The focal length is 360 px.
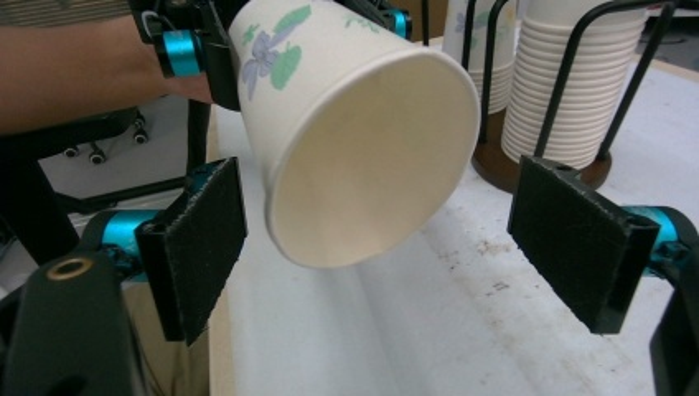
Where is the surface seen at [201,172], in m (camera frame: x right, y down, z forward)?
(-0.038, -0.006, 0.093)

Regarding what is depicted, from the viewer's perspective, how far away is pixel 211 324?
22.1 cm

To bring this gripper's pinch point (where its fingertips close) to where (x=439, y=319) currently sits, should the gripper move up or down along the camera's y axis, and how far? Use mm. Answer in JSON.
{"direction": "down", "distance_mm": 63}

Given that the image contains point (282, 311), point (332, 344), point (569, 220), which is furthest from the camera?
point (282, 311)

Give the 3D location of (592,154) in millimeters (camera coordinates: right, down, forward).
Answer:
(186, -33, 272)

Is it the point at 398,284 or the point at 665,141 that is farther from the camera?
the point at 665,141

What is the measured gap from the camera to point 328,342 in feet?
0.665

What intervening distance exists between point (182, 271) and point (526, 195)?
91 mm

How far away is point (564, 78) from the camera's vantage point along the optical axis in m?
0.220

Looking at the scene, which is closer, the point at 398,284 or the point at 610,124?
the point at 398,284

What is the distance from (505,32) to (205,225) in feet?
1.055

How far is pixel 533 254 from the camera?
0.100m

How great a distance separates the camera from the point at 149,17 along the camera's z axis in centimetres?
13.7

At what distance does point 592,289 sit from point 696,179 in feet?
0.942

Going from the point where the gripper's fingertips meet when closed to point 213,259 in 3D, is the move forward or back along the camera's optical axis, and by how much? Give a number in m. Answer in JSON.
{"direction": "back", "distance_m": 0.026}

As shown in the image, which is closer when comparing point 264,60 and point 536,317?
point 264,60

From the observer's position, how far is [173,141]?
184.4cm

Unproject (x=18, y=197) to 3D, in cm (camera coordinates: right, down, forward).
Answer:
(-35.8, 0.0, 38.7)

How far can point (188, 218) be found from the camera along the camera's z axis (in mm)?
76

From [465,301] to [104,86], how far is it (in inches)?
11.53

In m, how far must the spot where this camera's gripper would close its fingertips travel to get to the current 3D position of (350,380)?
0.114

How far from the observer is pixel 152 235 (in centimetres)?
6.7

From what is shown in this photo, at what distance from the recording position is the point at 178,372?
0.307 m

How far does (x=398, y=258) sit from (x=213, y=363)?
0.422 feet

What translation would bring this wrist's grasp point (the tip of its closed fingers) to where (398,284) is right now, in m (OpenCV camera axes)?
(0.022, 0.049, 0.114)

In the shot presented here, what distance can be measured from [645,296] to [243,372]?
0.753ft

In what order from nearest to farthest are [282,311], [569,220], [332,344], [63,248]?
[569,220] < [332,344] < [282,311] < [63,248]
